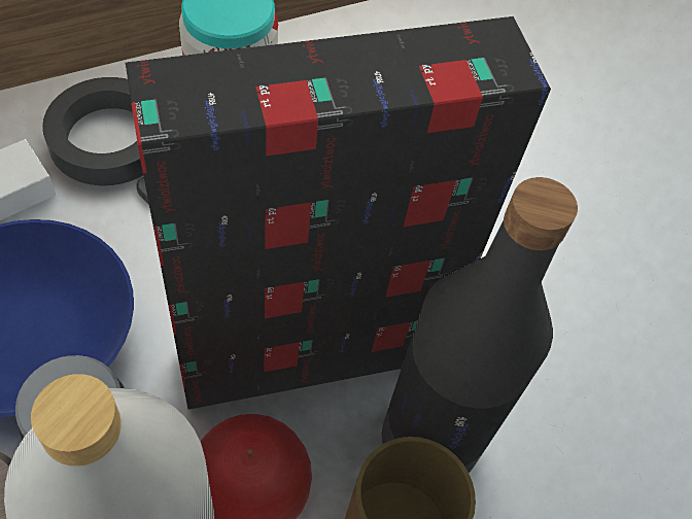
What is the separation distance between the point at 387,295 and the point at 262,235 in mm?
127

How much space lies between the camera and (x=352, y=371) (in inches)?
25.33

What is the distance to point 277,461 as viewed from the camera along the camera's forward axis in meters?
0.536

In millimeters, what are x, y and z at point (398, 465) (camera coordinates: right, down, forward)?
(36, 144, 577)

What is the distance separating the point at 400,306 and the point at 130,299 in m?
0.211

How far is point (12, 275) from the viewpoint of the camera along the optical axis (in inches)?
26.24

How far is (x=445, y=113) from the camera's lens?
0.406 m

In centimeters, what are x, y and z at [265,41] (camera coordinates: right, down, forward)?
(-7.1, -19.0, 72.1)

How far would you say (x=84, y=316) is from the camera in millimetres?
659

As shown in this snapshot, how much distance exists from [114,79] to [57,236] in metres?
0.187

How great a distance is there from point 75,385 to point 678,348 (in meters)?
0.545

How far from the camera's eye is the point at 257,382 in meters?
0.618

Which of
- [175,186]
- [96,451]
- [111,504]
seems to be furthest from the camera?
[175,186]

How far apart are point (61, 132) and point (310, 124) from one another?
42.4 centimetres

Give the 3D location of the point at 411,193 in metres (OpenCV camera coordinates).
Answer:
(0.036, -0.037, 0.457)

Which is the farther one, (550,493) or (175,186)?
(550,493)

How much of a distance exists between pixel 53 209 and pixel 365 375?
1.017 ft

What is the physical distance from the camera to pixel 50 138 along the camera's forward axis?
72.9 cm

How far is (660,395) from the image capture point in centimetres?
67.2

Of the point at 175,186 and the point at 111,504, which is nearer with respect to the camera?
the point at 111,504

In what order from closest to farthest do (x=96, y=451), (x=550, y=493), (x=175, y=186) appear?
1. (x=96, y=451)
2. (x=175, y=186)
3. (x=550, y=493)

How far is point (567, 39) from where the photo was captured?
89.1cm
